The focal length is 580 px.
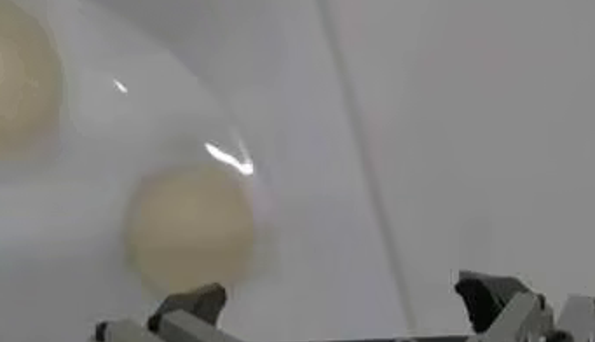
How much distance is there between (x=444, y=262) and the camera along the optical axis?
501mm

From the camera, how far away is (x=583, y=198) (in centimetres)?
41.7

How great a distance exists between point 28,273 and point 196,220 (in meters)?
0.12

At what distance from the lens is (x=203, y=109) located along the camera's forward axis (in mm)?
410

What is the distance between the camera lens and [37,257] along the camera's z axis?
303 mm

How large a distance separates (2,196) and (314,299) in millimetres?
249

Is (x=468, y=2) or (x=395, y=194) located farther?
(x=395, y=194)

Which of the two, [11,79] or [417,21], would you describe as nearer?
[11,79]

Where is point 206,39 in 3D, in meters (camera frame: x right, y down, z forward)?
(-0.070, -0.103, 0.448)

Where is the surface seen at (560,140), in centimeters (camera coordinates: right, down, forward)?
(19.8, -2.3, 42.4)

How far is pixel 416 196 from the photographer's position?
51.4 cm

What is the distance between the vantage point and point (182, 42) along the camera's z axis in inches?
16.82

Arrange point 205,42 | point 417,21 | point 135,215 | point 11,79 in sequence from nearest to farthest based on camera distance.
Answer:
point 11,79, point 135,215, point 205,42, point 417,21

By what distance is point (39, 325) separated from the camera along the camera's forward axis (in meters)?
0.29

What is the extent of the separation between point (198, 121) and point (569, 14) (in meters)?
0.28

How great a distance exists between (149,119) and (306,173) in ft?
0.53

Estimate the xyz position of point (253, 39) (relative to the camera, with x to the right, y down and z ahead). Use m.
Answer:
(-0.037, -0.113, 0.491)

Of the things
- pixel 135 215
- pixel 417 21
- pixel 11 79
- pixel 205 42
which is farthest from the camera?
pixel 417 21

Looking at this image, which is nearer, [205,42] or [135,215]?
[135,215]

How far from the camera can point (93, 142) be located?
34.3 centimetres

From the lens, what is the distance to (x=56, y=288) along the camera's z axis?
0.30 m

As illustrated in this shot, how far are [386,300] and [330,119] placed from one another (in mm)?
176

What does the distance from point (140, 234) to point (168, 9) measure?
0.17 m
